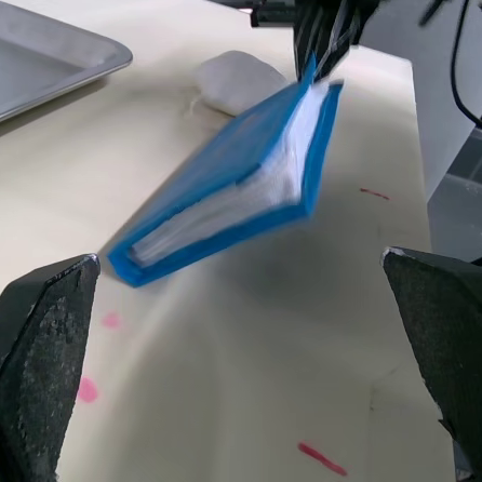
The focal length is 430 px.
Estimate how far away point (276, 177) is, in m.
0.146
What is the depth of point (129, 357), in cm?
15.2
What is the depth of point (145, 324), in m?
0.164
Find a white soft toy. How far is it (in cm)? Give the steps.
Position in the image: (239, 77)
Edge pixels: (201, 99), (264, 63)
Span in pixels = sqrt((264 - 201)**2 + (99 - 63)**2) = 73 px
Actual span ~ 6.1 cm
Distance from the camera = focal length * actual span / span in pixels = 430 * 6.1 / 73 = 35.9 cm
